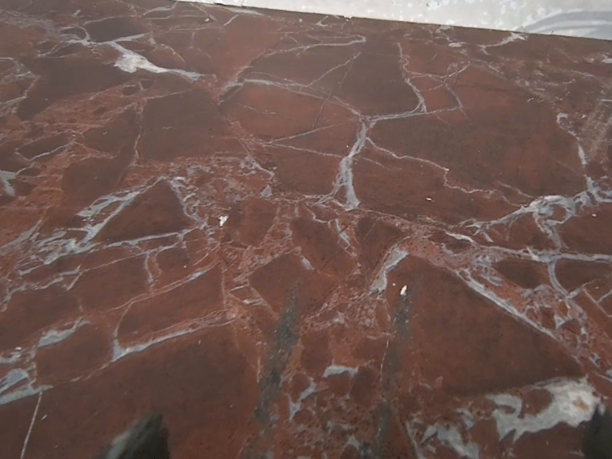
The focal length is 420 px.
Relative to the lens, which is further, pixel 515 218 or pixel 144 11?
pixel 144 11

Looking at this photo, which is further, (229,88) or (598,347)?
(229,88)

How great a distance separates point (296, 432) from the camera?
173 millimetres

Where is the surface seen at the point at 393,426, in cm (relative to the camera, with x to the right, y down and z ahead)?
(3.6, 7.3, 17.2)

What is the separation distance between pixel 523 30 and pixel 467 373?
0.376 metres

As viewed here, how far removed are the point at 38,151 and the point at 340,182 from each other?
0.176 m

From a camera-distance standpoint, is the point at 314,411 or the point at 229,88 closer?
the point at 314,411

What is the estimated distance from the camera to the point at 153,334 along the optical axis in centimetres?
19.9

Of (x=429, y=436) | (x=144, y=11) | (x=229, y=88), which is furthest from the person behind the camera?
(x=144, y=11)

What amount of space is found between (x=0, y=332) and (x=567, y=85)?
39.6 cm

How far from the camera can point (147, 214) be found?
0.789ft

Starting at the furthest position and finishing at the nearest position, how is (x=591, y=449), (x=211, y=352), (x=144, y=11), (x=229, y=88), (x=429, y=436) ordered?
(x=144, y=11) → (x=229, y=88) → (x=211, y=352) → (x=429, y=436) → (x=591, y=449)

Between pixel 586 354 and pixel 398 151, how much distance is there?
15.2cm

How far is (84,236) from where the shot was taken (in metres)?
0.233

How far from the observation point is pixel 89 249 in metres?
0.228

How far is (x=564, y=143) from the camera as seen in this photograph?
27.6 centimetres

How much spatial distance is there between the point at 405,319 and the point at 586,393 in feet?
0.277

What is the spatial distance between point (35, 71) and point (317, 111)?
0.197 m

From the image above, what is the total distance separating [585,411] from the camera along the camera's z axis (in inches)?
6.73

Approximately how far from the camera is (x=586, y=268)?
21.2cm

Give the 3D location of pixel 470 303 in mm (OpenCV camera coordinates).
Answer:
(82, 34, 203)

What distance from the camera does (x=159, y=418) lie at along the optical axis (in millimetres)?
179

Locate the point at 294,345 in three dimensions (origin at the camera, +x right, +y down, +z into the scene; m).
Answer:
(-0.003, 0.047, 0.193)
